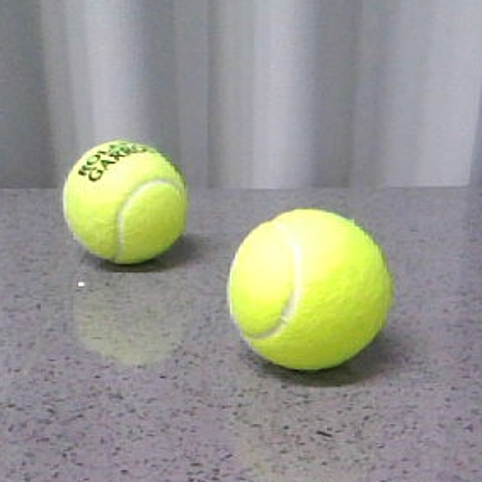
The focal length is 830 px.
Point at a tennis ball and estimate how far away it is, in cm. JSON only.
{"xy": [309, 283], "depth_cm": 31.3}
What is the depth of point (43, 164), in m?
0.62
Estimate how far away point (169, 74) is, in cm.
59.2
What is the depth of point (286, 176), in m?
0.62
